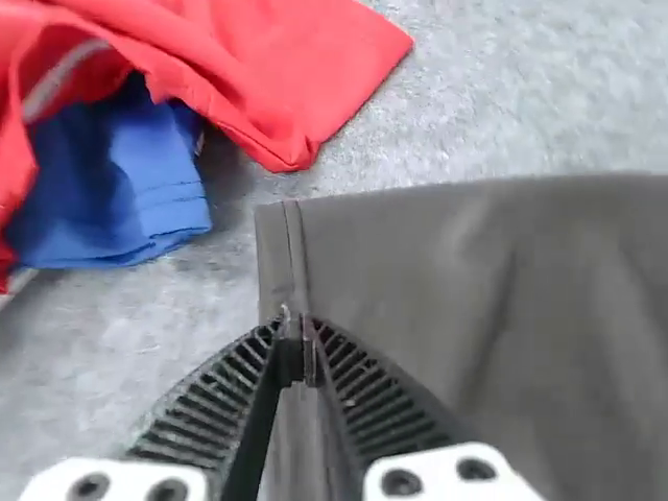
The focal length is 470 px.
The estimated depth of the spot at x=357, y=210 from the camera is 8.4 inches.
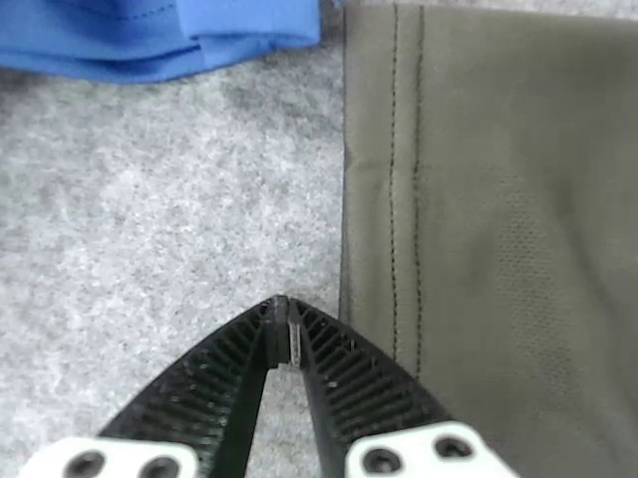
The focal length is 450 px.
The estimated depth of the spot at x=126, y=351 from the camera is 5.0 inches.
